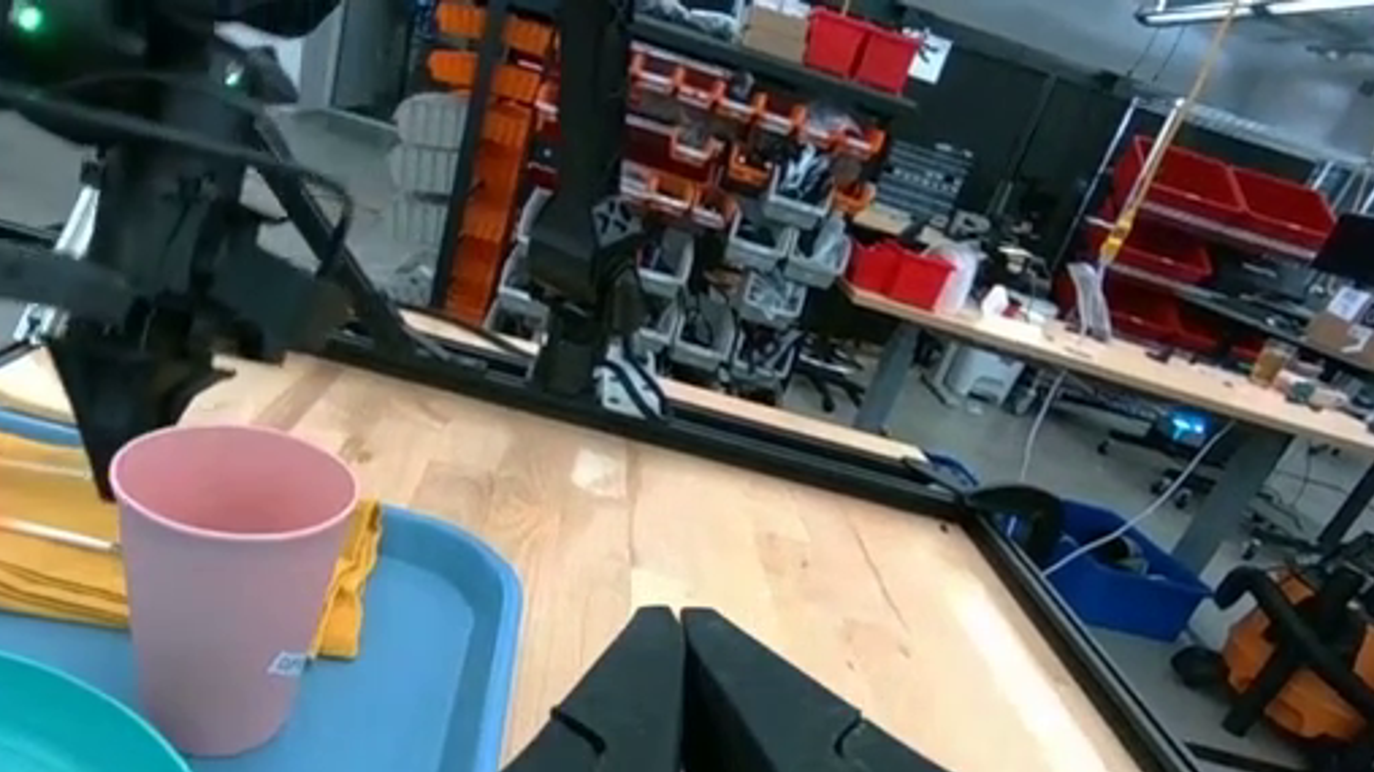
To reach the pink cup from the image centre, should the gripper move towards or away from the image's left edge?
Towards

Once the photo is flipped top to bottom, which side of the frame holds the pink cup, right or left?
Left

